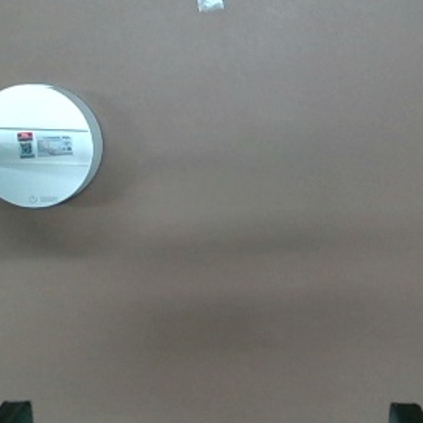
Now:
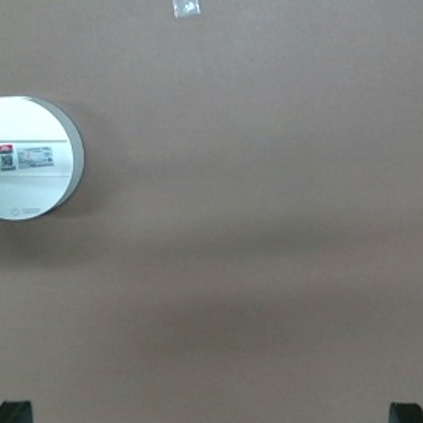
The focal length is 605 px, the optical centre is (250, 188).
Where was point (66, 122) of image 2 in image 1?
[86, 111]
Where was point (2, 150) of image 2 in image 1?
[22, 137]
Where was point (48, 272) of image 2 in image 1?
[62, 261]
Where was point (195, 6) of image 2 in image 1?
[218, 1]
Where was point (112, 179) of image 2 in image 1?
[130, 170]
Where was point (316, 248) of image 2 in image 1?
[330, 245]
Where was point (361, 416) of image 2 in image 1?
[368, 414]
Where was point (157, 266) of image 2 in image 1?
[171, 259]
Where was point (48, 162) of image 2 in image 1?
[68, 151]
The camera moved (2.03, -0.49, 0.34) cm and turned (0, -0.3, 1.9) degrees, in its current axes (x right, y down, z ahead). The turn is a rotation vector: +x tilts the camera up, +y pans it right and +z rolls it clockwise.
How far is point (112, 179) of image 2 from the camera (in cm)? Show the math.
In image 1: (130, 170)
Lens distortion: small
With the camera's turn undone = (130, 170) rotated by (0, 0.3, -1.9) degrees = (133, 174)
Shift in x = 133 - 112 = 21 px
Pixels from centre = 133 - 250 = -117 px
Depth = (focal length × move right - pixels from centre × move ahead) / shift = (605 × 2.03 - (-117) × 0.34) / 21 = (1228.15 - (-39.78)) / 21 = 1267.93 / 21 = 60.4 cm
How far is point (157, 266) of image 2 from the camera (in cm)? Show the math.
In image 1: (171, 259)
Lens distortion: small
With the camera's turn undone = (171, 259) rotated by (0, 0.3, -1.9) degrees = (177, 261)
Shift in x = 177 - 157 = 20 px
Pixels from centre = 177 - 250 = -73 px
Depth = (focal length × move right - pixels from centre × move ahead) / shift = (605 × 2.03 - (-73) × 0.34) / 20 = (1228.15 - (-24.82)) / 20 = 1252.97 / 20 = 62.6 cm
